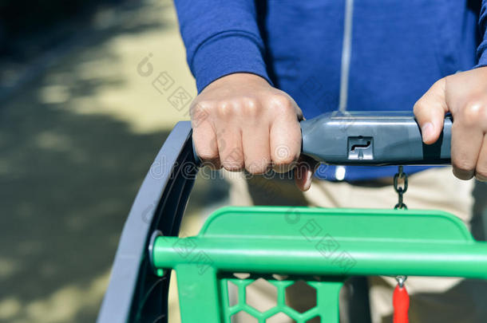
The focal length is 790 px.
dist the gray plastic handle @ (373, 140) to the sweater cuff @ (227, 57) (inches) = 6.7
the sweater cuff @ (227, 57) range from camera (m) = 0.727
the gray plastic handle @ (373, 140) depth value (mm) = 631
